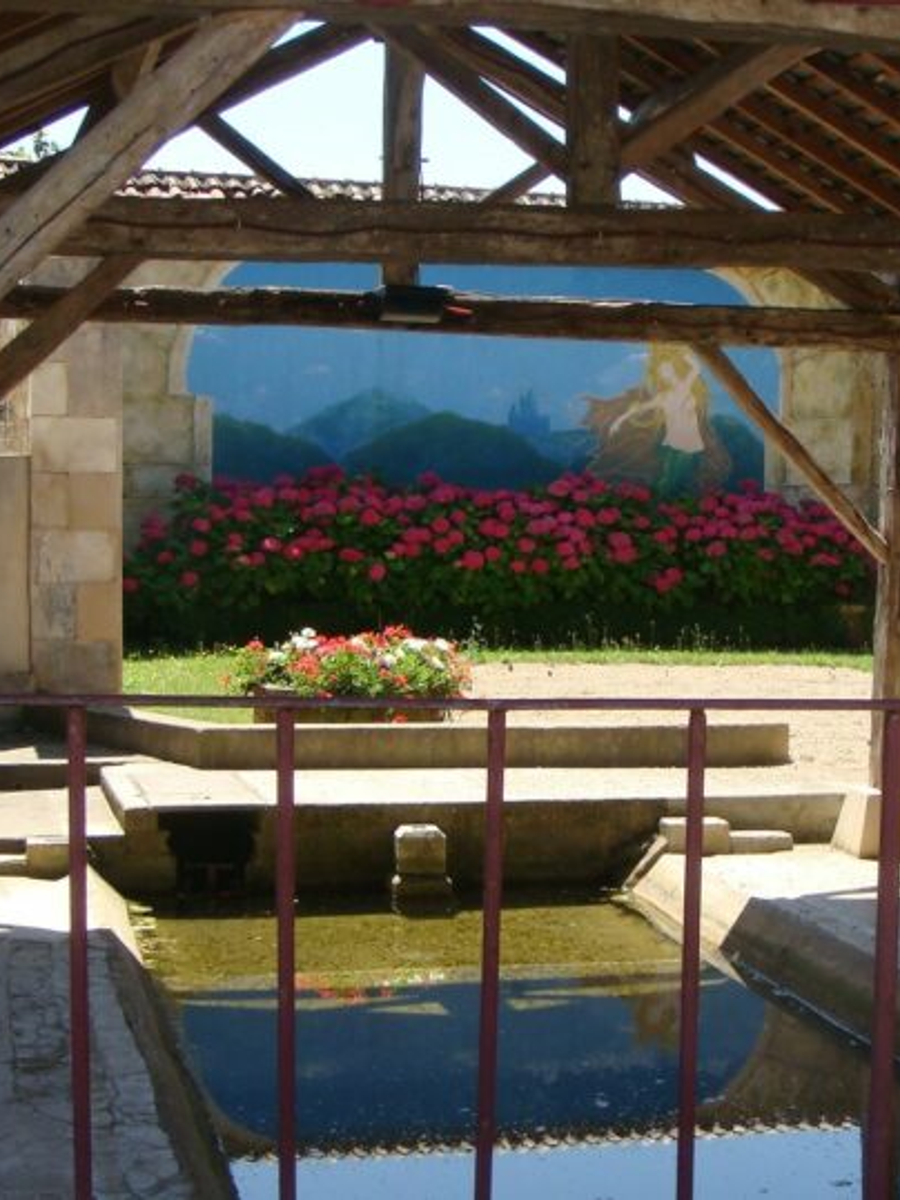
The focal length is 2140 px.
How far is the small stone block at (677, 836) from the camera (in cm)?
1037.5
